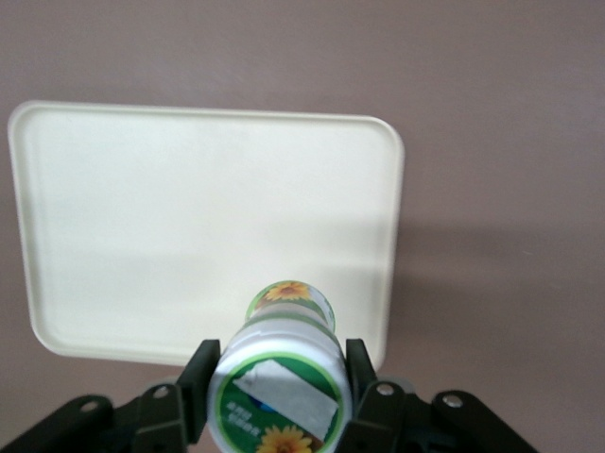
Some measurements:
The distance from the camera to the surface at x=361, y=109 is 34 cm.
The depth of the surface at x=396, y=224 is 36 cm.
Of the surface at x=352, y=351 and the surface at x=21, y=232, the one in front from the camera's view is the surface at x=352, y=351.
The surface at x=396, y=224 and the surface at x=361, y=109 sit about 11 cm from each other.
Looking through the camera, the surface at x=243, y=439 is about 13 cm away.
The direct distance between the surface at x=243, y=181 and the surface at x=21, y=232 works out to 25 cm.
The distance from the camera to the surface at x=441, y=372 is 39 cm.
